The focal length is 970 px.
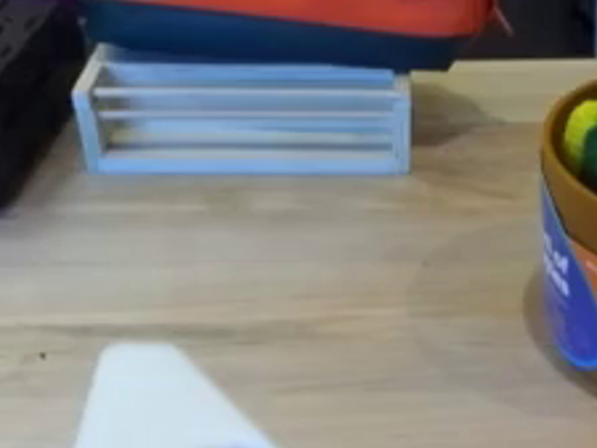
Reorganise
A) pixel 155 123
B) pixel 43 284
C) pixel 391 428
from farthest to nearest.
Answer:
pixel 155 123
pixel 43 284
pixel 391 428

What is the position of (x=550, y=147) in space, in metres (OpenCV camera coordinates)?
(0.099, -0.030, 0.375)

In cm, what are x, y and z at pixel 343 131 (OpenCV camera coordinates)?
(2.6, -5.2, 54.4)

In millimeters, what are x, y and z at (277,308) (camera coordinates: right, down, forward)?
(-10, 40, 455)

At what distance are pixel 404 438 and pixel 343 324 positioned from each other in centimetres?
7.4

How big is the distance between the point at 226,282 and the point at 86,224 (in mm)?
95

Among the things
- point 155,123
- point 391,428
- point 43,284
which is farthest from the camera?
point 155,123

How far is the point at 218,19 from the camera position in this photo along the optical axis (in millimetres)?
535

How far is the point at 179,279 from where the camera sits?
18.81 inches

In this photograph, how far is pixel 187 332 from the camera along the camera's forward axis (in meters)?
0.444

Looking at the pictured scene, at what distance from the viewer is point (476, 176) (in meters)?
0.544

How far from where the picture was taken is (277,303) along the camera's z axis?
18.06 inches

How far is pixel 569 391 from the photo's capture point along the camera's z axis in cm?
40.1

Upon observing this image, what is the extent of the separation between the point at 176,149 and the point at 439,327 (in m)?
0.203

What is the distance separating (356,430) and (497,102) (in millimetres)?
296

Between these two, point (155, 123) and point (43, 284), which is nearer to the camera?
point (43, 284)

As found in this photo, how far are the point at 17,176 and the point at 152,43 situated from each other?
0.106m

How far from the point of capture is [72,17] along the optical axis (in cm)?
63.2

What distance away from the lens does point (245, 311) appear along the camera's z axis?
45.4 cm

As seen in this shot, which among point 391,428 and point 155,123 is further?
point 155,123

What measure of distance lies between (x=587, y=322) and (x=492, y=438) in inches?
2.38

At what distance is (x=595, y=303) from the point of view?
36.8cm
